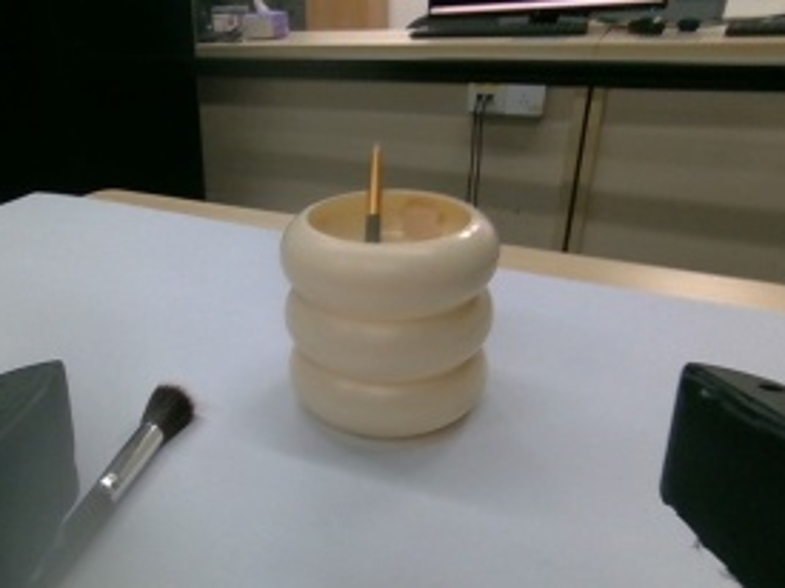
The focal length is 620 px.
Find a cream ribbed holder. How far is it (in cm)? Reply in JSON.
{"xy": [386, 306], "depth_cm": 26.2}
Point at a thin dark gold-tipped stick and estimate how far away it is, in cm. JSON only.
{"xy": [375, 209], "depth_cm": 31.4}
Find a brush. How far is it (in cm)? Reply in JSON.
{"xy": [169, 412], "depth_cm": 30.9}
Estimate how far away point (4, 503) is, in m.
0.070
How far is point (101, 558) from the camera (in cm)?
24.6
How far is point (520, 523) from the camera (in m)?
0.252
